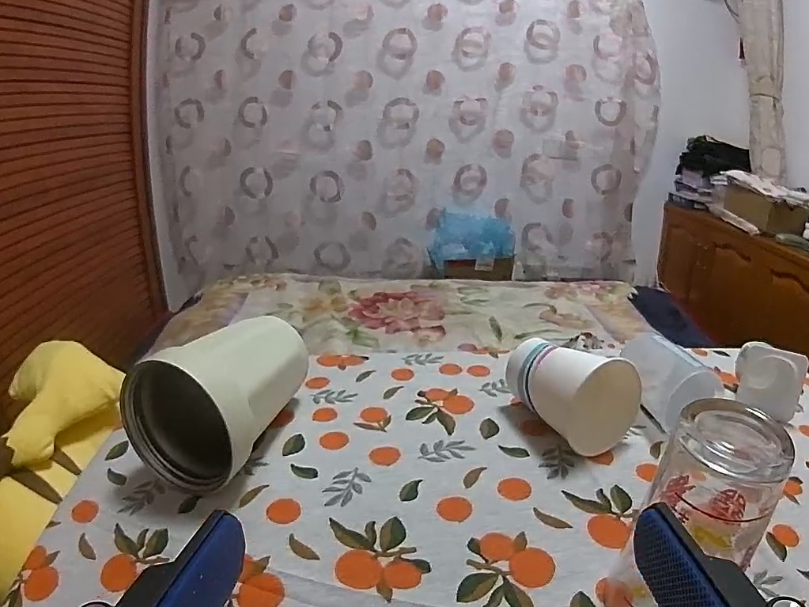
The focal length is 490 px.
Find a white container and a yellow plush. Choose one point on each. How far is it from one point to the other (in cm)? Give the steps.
White container: at (584, 395), depth ≈ 29.6 cm
Yellow plush: at (35, 484), depth ≈ 36.9 cm
Difference across the image ≈ 52.5 cm
Depth difference = 36.9 − 29.6 = 7.3 cm
Straight-line distance = √(difference across the image² + depth difference²) = √(52.5² + 7.3²) = 53.0 cm
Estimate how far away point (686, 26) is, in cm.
169.1
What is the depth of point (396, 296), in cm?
140.5
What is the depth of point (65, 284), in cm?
76.2
